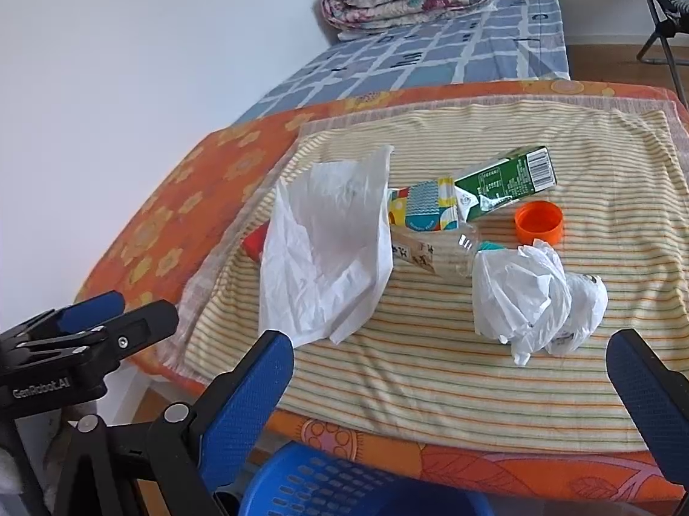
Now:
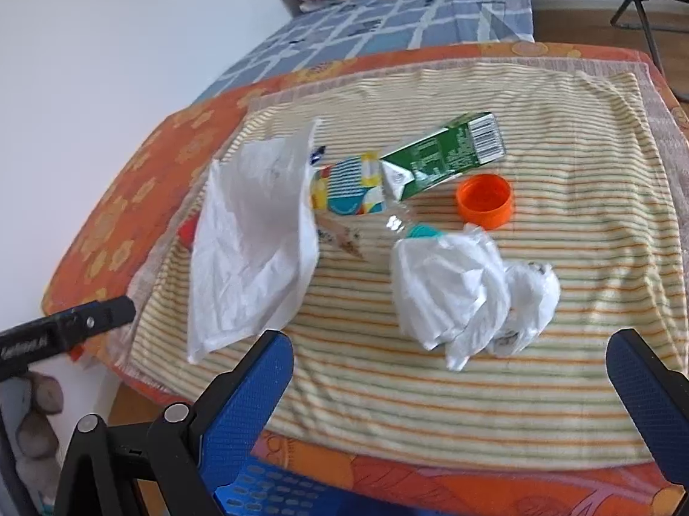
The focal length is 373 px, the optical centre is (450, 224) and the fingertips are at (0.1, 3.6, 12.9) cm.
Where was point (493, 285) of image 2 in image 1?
[559, 289]
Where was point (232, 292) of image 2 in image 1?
[309, 297]
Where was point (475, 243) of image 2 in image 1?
[544, 254]
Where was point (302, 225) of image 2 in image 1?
[380, 239]
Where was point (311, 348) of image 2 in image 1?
[383, 351]
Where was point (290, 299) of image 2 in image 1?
[364, 306]
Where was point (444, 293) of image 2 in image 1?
[518, 295]
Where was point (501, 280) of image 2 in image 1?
[565, 285]
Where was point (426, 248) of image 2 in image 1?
[504, 258]
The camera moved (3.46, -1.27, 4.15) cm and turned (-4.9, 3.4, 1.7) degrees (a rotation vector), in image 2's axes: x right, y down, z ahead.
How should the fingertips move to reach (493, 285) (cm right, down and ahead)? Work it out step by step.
Same point in image 1: (559, 289)
Lens distortion: too large to triangulate
Estimated depth ≈ 19.7 cm
Right of the camera = (x − centre x) × depth / focal length = (493 − 450) × 19.7 / 373 = 2.3 cm
Down from the camera = (y − centre y) × depth / focal length = (285 − 224) × 19.7 / 373 = 3.2 cm
Offset = (right, down, depth) − fingertips = (2.3, 3.2, 19.7) − (0.1, 3.6, 12.9) = (2.2, -0.4, 6.8) cm
Would the fingertips close on that exact spot? no
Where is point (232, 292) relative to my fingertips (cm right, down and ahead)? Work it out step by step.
Same point in image 1: (309, 297)
Lens distortion: too large to triangulate
Estimated depth ≈ 25.1 cm
Right of the camera ≈ -17.0 cm
Down from the camera ≈ 5.3 cm
Offset = (right, down, depth) − fingertips = (-17.0, 5.3, 25.1) − (0.1, 3.6, 12.9) = (-17.1, 1.7, 12.2) cm
Would the fingertips close on that exact spot? no
